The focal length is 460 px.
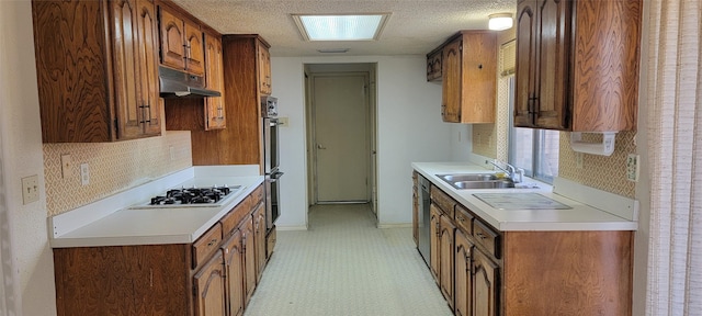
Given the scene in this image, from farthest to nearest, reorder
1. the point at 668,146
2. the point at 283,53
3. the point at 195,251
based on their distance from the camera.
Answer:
1. the point at 283,53
2. the point at 195,251
3. the point at 668,146

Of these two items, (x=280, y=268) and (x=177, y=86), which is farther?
(x=280, y=268)

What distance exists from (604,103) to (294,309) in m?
2.39

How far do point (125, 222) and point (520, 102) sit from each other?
7.12 feet

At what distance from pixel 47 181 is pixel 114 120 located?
405 mm

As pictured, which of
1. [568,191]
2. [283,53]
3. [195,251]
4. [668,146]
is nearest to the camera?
[668,146]

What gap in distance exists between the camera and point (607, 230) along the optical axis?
2119 millimetres

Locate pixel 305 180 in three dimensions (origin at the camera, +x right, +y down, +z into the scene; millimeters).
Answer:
(-545, 269, 5555)

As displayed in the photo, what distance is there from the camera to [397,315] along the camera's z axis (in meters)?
3.22

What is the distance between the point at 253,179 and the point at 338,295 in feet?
3.86

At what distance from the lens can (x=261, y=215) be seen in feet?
12.9

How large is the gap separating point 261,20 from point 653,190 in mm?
2682

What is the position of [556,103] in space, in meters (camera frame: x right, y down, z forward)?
(0.95, -0.25, 2.14)

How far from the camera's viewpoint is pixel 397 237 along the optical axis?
17.1 feet

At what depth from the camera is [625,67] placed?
2041 mm

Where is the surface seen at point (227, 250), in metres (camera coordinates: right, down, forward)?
(-0.72, 0.54, 2.71)

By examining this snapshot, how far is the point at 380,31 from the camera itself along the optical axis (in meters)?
3.86

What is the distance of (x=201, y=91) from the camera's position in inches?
116

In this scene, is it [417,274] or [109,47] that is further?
[417,274]

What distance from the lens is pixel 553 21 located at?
2172 mm

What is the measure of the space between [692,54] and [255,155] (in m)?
3.28

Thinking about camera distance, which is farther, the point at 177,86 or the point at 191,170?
the point at 191,170

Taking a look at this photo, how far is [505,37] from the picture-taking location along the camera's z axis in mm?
3840
